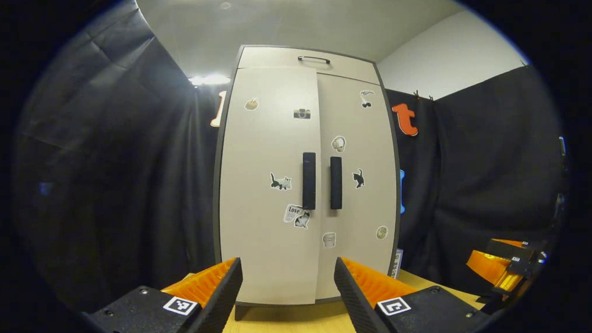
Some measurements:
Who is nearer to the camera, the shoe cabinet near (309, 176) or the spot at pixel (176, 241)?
Looks like the shoe cabinet near (309, 176).
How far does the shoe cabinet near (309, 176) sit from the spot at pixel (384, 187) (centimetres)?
~25.9 cm
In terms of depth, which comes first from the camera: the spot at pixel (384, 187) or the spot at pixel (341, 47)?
The nearer one is the spot at pixel (384, 187).
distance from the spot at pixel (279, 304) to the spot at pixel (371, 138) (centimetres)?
Roughly 60.0 cm.
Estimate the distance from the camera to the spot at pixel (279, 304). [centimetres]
It's roughly 35.1 cm from the lens.
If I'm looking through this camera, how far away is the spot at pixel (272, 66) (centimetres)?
Roughly 54.0 cm from the viewpoint.
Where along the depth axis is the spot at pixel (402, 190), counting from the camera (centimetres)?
About 107.8 cm.
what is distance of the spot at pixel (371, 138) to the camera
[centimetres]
Around 53.8 cm.
